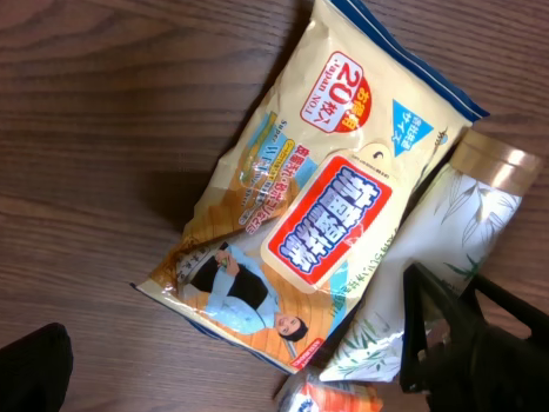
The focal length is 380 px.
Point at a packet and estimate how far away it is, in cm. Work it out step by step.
Position in the image: (360, 118)
Endpoints: (217, 337), (404, 51)
Span in pixels = sqrt((404 - 217)^2 + (337 - 51)^2) = 342 px
Physical span ≈ 19.6 cm
Distance from the camera = focal length * physical span / span in pixels = 380 * 19.6 / 342 = 21.8 cm
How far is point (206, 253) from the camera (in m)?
0.223
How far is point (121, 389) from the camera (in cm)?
30.6
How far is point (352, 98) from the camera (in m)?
0.200
